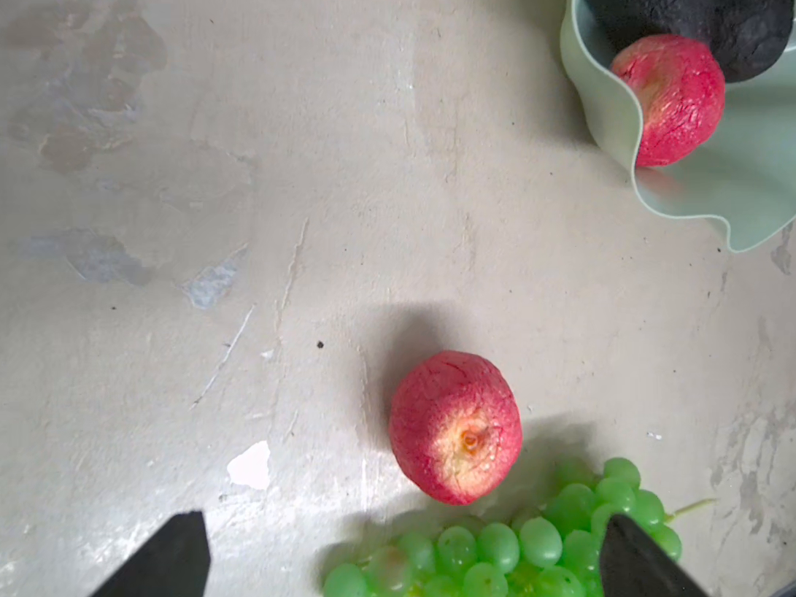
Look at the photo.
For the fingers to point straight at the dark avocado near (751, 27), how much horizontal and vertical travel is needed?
Right by 20 cm and up by 8 cm
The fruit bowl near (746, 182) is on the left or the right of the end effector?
Right
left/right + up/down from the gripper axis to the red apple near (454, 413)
Right by 2 cm and down by 4 cm
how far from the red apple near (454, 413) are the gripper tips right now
10 cm
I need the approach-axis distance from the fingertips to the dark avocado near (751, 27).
23 cm
